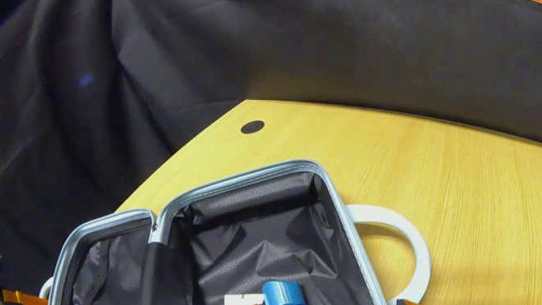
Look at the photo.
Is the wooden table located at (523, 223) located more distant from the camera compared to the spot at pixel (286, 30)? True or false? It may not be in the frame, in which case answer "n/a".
false
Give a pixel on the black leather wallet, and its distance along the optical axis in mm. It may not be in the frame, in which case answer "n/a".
n/a
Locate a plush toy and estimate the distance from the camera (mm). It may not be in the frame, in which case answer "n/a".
n/a
